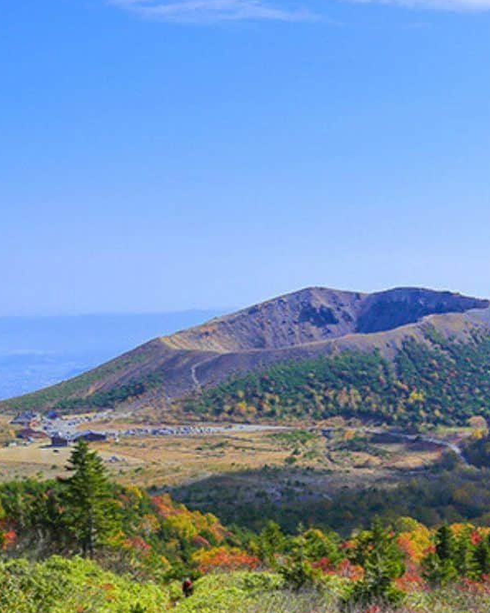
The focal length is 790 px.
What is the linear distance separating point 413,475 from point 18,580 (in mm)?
65663

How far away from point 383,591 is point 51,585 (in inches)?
368

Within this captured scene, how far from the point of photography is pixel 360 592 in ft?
71.4

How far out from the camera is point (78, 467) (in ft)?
101

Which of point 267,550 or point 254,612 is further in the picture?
point 267,550

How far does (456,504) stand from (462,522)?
8896 mm

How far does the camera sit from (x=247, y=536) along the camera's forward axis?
44.8m

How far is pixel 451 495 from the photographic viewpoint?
63079 millimetres

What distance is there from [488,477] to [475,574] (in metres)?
46.4

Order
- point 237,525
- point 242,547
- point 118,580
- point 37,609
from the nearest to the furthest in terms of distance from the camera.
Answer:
point 37,609
point 118,580
point 242,547
point 237,525

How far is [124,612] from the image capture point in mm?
18220

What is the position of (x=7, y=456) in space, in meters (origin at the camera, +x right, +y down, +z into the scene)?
(-22.33, 14.32, 75.26)

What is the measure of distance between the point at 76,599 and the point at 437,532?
73.6ft

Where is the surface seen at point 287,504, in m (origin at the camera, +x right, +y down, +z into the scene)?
(3.29, 15.52, 60.36)

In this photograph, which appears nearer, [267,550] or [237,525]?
[267,550]

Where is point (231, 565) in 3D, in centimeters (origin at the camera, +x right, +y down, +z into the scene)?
(-57, 1102, 3288)

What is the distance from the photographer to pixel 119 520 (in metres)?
34.5

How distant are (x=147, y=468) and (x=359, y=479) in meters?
20.6

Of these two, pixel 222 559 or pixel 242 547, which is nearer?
pixel 222 559

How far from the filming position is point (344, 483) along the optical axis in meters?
72.3

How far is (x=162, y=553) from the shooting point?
35591 mm

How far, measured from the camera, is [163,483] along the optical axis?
223 feet

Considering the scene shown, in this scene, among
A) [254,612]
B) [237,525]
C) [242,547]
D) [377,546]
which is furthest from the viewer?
[237,525]
